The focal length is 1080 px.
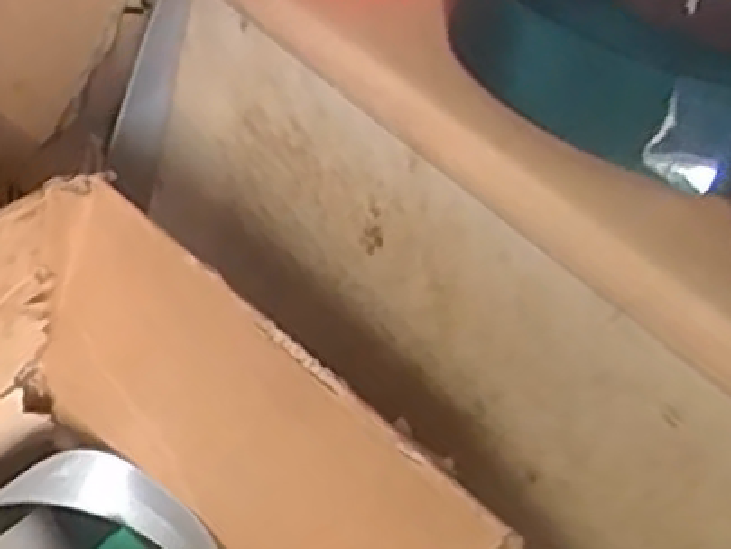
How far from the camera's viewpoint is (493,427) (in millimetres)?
511

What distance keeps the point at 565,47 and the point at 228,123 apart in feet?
0.700

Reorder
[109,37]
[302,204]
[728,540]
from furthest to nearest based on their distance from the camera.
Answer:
[109,37] → [302,204] → [728,540]

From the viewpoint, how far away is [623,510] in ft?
1.543

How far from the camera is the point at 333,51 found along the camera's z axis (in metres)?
0.435

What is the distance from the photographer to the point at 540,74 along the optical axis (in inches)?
15.78

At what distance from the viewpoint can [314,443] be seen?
45.4cm

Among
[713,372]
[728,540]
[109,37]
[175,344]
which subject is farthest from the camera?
[109,37]

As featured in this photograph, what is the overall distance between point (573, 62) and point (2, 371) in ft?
0.993

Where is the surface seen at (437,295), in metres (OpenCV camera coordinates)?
(0.031, 0.009, 0.496)

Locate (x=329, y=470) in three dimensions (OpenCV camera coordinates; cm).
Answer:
(-1.6, 8.1, 45.7)

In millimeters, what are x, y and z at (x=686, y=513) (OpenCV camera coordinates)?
(118, 89, 440)

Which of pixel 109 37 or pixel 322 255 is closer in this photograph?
pixel 322 255

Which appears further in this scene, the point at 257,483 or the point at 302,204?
the point at 302,204

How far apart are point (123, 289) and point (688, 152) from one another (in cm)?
24.2

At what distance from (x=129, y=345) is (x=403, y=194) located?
0.145m

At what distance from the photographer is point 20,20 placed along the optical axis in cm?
75.5

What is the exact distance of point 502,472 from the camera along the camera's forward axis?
52.0 centimetres

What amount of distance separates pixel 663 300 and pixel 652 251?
0.057 ft

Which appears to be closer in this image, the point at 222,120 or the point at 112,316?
the point at 112,316

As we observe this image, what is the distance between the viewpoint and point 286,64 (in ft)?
1.604

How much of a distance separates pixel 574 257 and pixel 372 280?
0.502ft

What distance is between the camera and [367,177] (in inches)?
19.22
